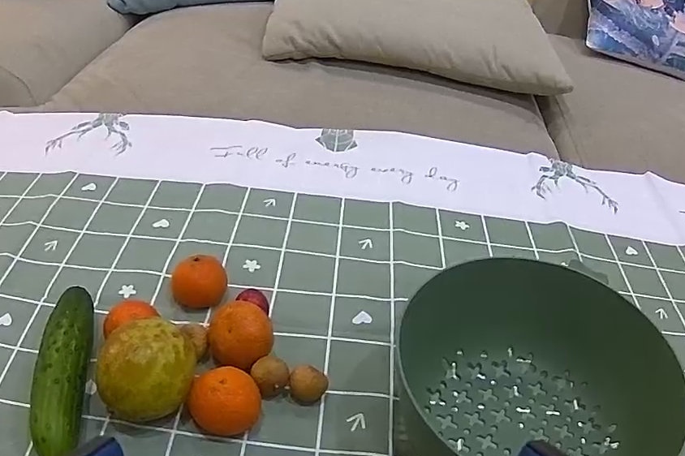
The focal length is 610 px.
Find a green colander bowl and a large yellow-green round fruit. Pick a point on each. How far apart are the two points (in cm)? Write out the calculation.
Green colander bowl: at (543, 378), depth ≈ 44.1 cm
Large yellow-green round fruit: at (147, 370), depth ≈ 35.9 cm
Gap across the image ≈ 27.5 cm
Depth gap = 44.1 - 35.9 = 8.2 cm
Straight-line distance = sqrt(gap across the image^2 + depth gap^2) = sqrt(27.5^2 + 8.2^2) = 28.7 cm
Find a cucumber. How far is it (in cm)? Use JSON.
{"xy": [62, 372], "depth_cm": 37.4}
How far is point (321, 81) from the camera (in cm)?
80.1
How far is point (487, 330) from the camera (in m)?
0.436
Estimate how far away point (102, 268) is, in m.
0.500
